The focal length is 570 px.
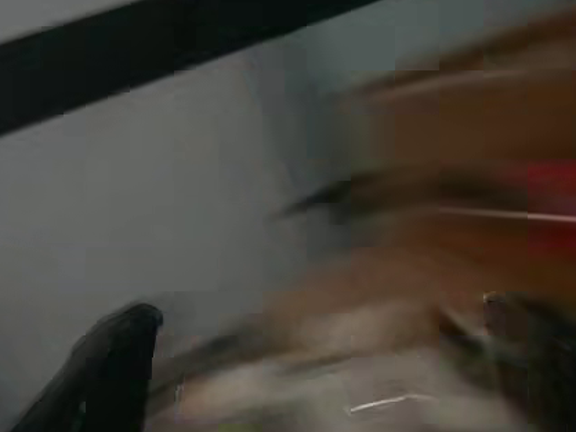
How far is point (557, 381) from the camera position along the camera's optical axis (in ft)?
0.279

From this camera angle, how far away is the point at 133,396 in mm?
88

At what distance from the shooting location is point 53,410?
0.229 ft

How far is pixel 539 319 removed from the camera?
0.299ft

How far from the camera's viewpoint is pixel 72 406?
0.232ft

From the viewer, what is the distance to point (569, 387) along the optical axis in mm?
82

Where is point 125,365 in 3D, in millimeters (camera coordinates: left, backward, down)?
(25, -85, 23)

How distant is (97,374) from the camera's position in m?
0.076

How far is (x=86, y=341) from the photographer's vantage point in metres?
0.086

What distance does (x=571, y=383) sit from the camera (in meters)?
0.081
